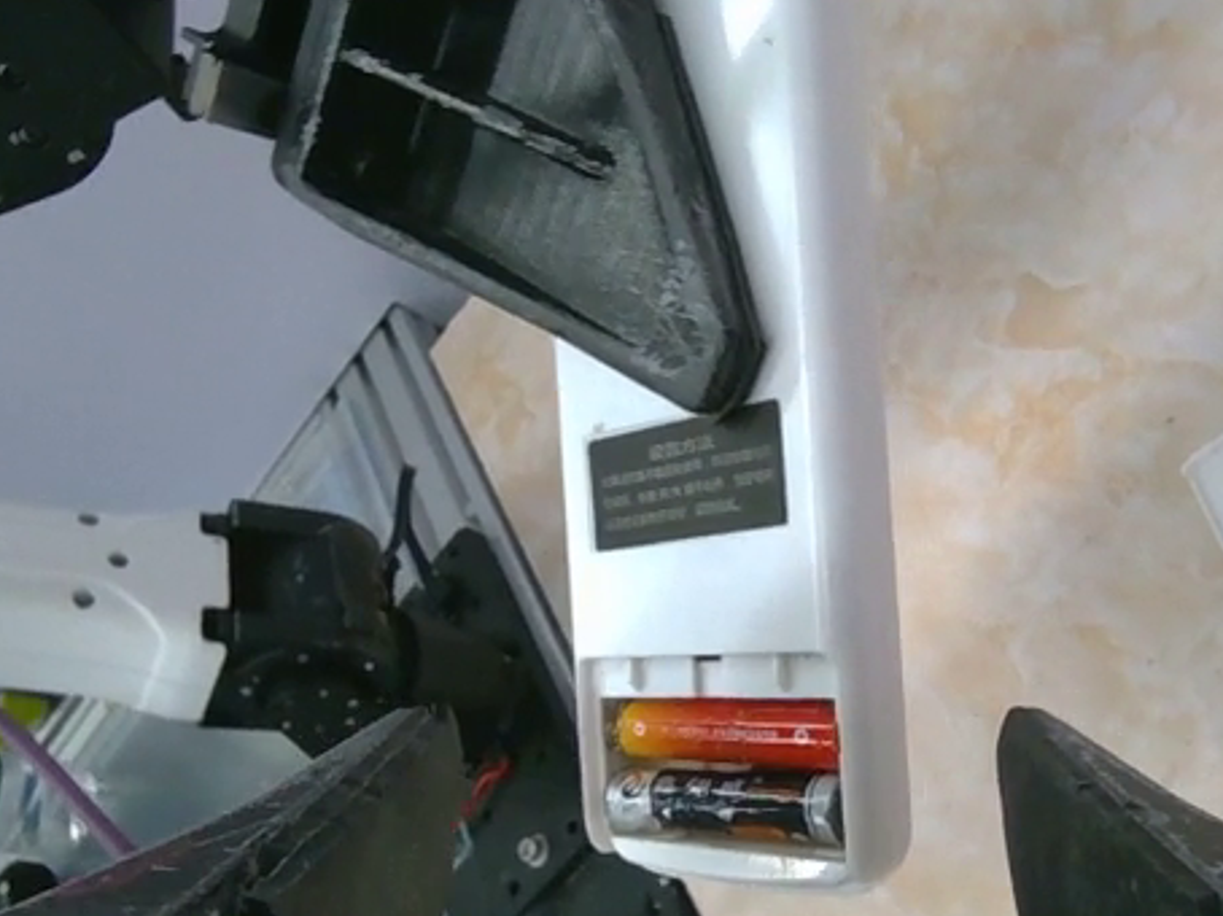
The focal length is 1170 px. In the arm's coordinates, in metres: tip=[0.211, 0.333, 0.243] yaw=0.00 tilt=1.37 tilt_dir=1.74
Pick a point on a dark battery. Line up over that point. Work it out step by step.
Dark battery: pixel (739, 804)
Going straight down, the gripper lands at: (783, 754)
Offset right in the image ≈ -0.010 m
Offset up in the image ≈ -0.004 m
Image right, in the arm's axes = (cos(yaw), sin(yaw)) = (cos(0.00), sin(0.00)) = (1.000, 0.000)
Image up, in the arm's axes = (-sin(yaw), cos(yaw)) = (0.000, 1.000)
Move = offset right × image right + offset up × image up = -0.010 × (1.000, 0.000) + (-0.004) × (0.000, 1.000) = (-0.010, -0.004) m
Target = tip + move = (0.211, 0.333) + (-0.010, -0.004) = (0.201, 0.329) m
Distance to move = √((-0.010)² + (-0.004)²) = 0.011 m
Lined up before the move (within 0.02 m)? 0.011 < 0.02, so yes
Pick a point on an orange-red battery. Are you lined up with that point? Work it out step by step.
Orange-red battery: pixel (723, 731)
Going straight down, the gripper lands at: (783, 754)
Offset right in the image ≈ -0.010 m
Offset up in the image ≈ 0.005 m
Image right, in the arm's axes = (cos(yaw), sin(yaw)) = (cos(0.00), sin(0.00)) = (1.000, 0.000)
Image up, in the arm's axes = (-sin(yaw), cos(yaw)) = (0.000, 1.000)
Move = offset right × image right + offset up × image up = -0.010 × (1.000, 0.000) + 0.005 × (0.000, 1.000) = (-0.010, 0.005) m
Target = tip + move = (0.211, 0.333) + (-0.010, 0.005) = (0.201, 0.338) m
Distance to move = √((-0.010)² + 0.005²) = 0.011 m
Lined up (within 0.02 m)? 0.011 < 0.02, so yes
